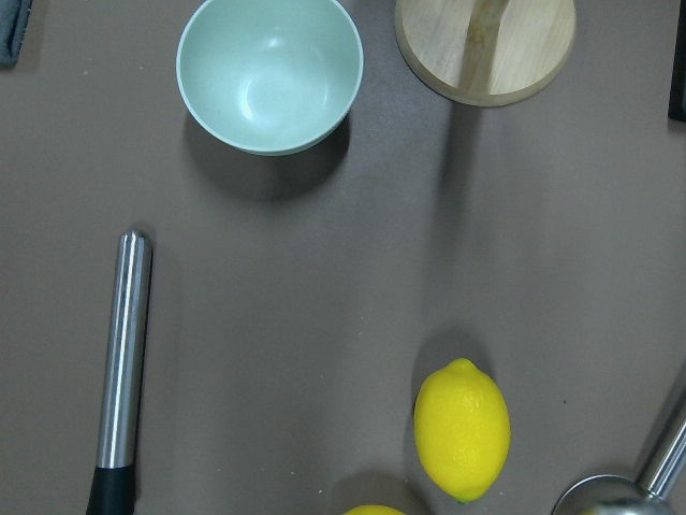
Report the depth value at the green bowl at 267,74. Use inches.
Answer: around 16.0 in
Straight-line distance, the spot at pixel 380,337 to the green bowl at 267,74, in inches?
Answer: around 9.1 in
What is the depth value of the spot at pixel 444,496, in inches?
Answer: around 14.5 in
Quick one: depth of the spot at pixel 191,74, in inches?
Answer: around 14.3 in
